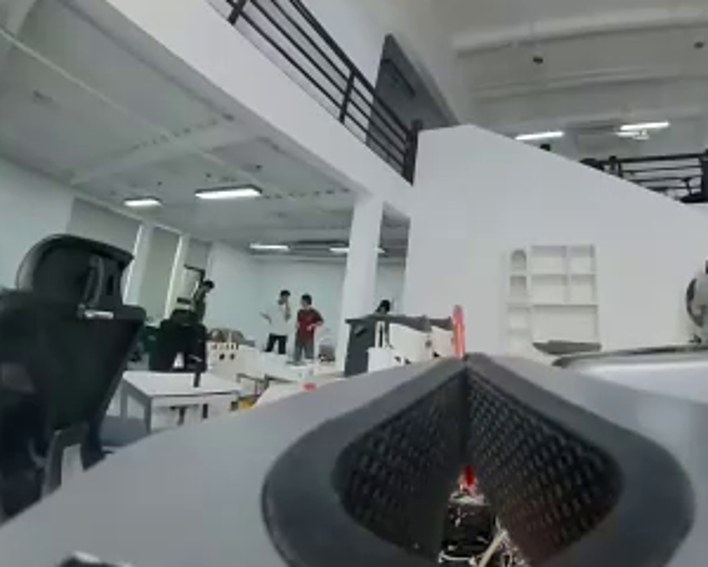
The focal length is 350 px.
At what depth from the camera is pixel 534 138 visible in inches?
220.46

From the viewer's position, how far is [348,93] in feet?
10.90

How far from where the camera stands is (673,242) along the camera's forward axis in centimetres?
272.3

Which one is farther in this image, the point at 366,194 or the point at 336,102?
the point at 366,194

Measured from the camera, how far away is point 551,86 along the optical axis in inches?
190.49

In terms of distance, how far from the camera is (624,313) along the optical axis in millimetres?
2925

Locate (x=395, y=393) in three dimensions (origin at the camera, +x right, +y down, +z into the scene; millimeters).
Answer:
(10, 30, 99)

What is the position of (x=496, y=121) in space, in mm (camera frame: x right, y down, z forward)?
(2572, -2979, 5762)

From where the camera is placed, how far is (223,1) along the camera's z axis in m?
2.09

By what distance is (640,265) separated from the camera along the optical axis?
2.88m

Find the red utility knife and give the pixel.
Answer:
(459, 329)

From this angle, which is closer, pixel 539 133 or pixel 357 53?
pixel 357 53

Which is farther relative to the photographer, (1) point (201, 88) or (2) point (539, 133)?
(2) point (539, 133)

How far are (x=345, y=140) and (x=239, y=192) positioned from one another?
5.184ft

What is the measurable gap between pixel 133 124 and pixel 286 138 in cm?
179.6

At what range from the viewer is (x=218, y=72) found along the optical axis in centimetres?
204.8

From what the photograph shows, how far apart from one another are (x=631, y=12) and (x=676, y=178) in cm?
267.9

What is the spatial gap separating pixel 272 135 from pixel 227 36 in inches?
33.16
